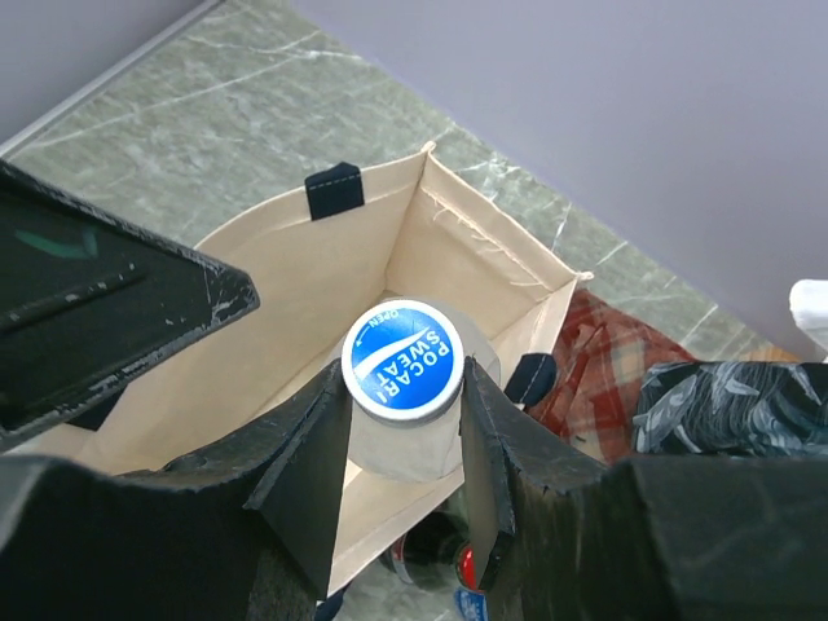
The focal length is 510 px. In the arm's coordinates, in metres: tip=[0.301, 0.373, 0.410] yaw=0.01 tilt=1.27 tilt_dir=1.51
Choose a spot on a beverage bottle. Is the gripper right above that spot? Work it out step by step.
Beverage bottle: at (403, 361)
Where the gripper would land: (405, 370)
Error right in the image ≈ -0.005 m
Error up in the image ≈ -0.004 m
Image right, in the arm's axes = (cos(yaw), sin(yaw)) = (cos(0.01), sin(0.01)) = (1.000, 0.010)
Image up, in the arm's axes = (-sin(yaw), cos(yaw)) = (-0.010, 1.000)
Move = error right × image right + error up × image up = -0.005 × (1.000, 0.010) + (-0.004) × (-0.010, 1.000) = (-0.005, -0.004) m
Goal = tip + move = (0.301, 0.373) + (-0.005, -0.004) = (0.296, 0.369) m
Distance to move = √((-0.005)² + (-0.004)²) = 0.006 m
Lined up (within 0.02 m)? 0.006 < 0.02, so yes
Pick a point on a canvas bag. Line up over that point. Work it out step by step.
Canvas bag: at (278, 291)
Where the gripper would land: (405, 370)
Error right in the image ≈ -0.062 m
Error up in the image ≈ 0.119 m
Image right, in the arm's axes = (cos(yaw), sin(yaw)) = (cos(0.01), sin(0.01)) = (1.000, 0.010)
Image up, in the arm's axes = (-sin(yaw), cos(yaw)) = (-0.010, 1.000)
Move = error right × image right + error up × image up = -0.062 × (1.000, 0.010) + 0.119 × (-0.010, 1.000) = (-0.063, 0.118) m
Goal = tip + move = (0.301, 0.373) + (-0.063, 0.118) = (0.238, 0.491) m
Distance to move = √((-0.063)² + 0.118²) = 0.134 m
Lined up already (within 0.02 m)? 0.134 ≥ 0.02, so no
